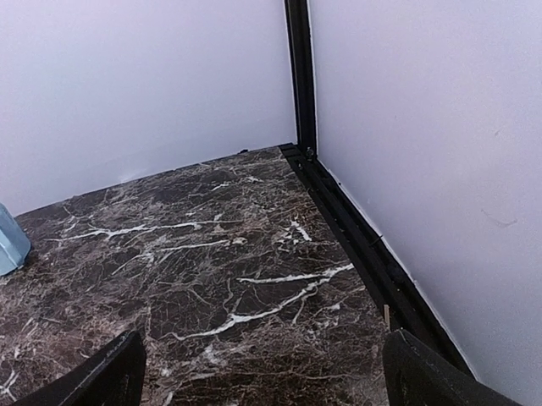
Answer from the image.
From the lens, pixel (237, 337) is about 23.3 cm away.
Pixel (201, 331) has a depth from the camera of 23.9 cm.
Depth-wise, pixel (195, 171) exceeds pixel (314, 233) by 15.1 cm.
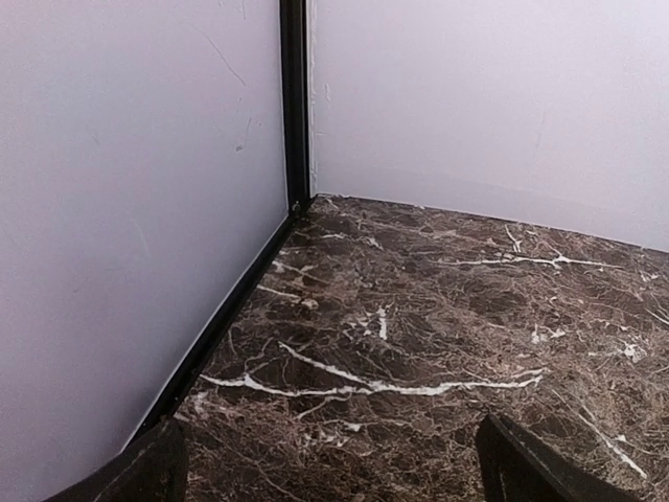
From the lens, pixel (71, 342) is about 19.3 cm away.
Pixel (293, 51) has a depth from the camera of 44.7 cm.
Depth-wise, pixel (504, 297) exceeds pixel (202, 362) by 6.1 cm.
